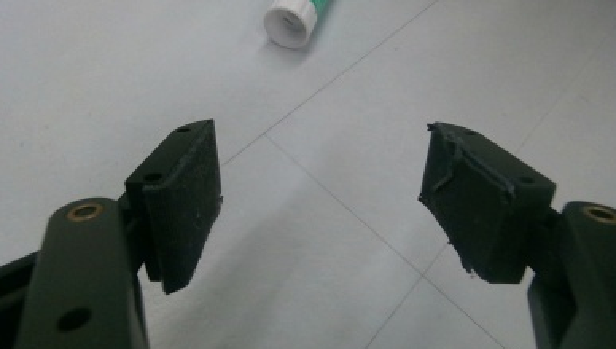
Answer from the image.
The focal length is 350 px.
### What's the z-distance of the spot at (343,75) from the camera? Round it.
18 centimetres

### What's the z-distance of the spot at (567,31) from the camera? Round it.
22 centimetres

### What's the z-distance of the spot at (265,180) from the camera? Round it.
15 centimetres

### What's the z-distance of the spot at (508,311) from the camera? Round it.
14 centimetres

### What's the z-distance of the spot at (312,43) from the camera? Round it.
19 centimetres

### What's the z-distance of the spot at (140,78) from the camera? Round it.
17 centimetres

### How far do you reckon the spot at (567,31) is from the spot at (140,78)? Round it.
25 centimetres

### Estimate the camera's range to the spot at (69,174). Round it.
15 centimetres

